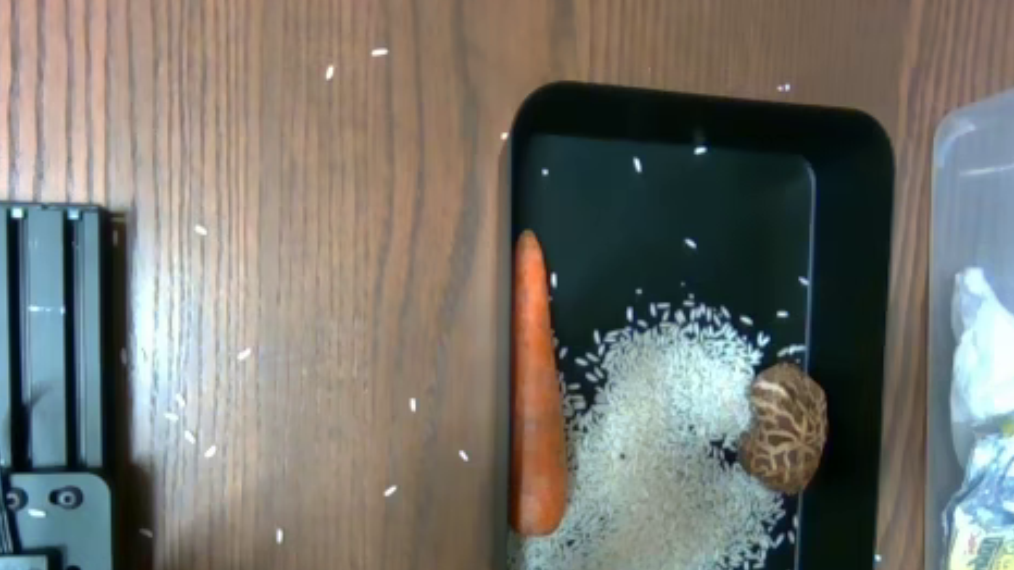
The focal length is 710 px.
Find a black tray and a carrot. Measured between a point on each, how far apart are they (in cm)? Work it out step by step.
Black tray: at (777, 196), depth ≈ 35.3 cm
Carrot: at (536, 403), depth ≈ 31.1 cm
Offset in the image plane ≈ 16.4 cm
Depth offset = 35.3 - 31.1 = 4.2 cm
Distance = sqrt(offset in the image plane^2 + depth offset^2) = sqrt(16.4^2 + 4.2^2) = 16.9 cm
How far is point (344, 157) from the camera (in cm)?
30.9
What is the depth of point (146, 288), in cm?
29.6
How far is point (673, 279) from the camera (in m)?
0.344
